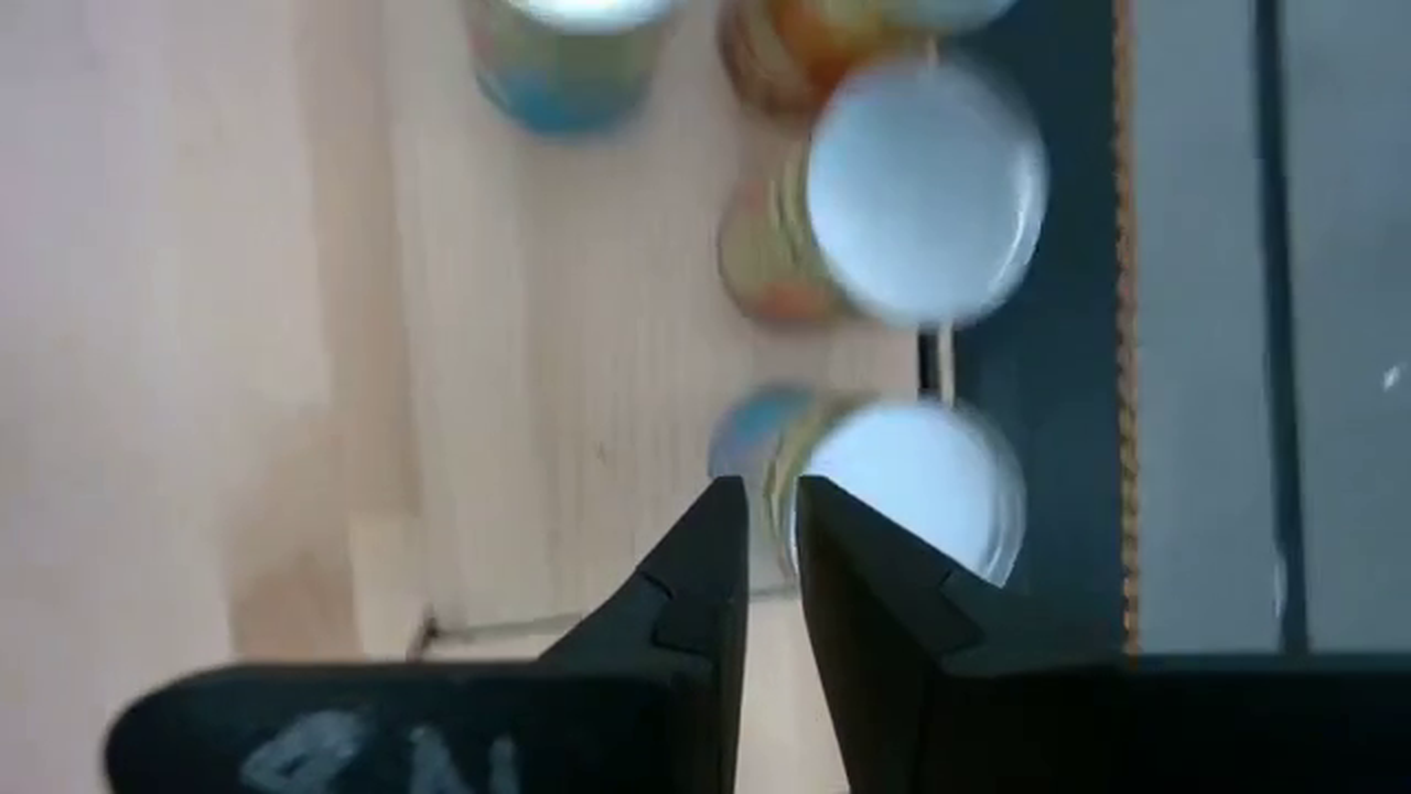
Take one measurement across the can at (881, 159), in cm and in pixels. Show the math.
Actual size ≈ 6.6 cm
Endpoints: (881, 62), (881, 320)
Apparent size = 320 - 62 = 258 px
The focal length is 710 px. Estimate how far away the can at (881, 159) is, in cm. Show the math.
Depth = focal length × actual size / apparent size = 710 × 6.6 / 258 = 18.2 cm
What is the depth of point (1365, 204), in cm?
141.2
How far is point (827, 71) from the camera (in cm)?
22.4
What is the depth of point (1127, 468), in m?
1.340
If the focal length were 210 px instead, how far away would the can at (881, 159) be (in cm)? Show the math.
Depth = focal length × actual size / apparent size = 210 × 6.6 / 258 = 5.4 cm
